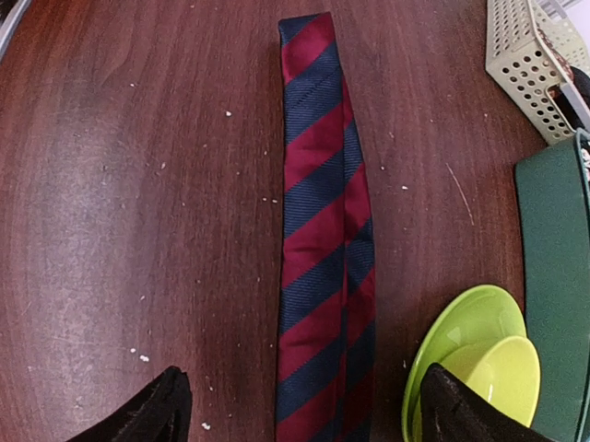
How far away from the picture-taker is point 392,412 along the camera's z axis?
0.589 ft

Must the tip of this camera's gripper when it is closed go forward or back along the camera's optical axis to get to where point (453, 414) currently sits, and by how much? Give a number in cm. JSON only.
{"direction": "back", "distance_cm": 2.4}

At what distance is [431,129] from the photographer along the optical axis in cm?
22.9

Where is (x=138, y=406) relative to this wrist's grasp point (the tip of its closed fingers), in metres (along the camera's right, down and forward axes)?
(-0.044, -0.005, -0.028)

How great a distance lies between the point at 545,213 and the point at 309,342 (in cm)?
23.9

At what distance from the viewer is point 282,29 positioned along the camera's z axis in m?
0.17

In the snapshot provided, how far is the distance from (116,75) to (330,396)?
0.736 ft

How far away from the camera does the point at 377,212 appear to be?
0.646ft

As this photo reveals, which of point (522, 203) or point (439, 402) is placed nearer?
point (439, 402)

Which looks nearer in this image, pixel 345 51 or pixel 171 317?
pixel 171 317

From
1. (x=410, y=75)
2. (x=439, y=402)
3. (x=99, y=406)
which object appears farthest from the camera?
(x=410, y=75)

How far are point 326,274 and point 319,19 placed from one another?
154 millimetres

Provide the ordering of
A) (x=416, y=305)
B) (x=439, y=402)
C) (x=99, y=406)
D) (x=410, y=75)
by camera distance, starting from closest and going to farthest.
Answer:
(x=439, y=402) → (x=99, y=406) → (x=416, y=305) → (x=410, y=75)

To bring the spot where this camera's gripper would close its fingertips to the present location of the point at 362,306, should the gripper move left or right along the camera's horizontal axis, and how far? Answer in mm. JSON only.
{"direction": "right", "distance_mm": 35}

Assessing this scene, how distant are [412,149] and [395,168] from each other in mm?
25

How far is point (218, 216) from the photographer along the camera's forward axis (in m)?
0.16

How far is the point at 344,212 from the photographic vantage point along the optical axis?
0.563 feet

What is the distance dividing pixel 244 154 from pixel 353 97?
0.09 meters

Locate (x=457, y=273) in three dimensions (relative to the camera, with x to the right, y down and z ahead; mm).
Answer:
(121, 41, 216)

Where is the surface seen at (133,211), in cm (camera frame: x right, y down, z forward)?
(-8.6, -0.4, 14.6)

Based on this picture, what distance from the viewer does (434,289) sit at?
0.21 m

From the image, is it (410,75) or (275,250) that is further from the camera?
(410,75)

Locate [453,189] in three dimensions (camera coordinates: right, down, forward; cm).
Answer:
(12.1, -2.4, 22.7)

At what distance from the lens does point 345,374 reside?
0.17 meters

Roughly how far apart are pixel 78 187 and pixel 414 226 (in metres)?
0.21

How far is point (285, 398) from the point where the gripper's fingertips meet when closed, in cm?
7.3

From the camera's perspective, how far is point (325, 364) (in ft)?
0.52
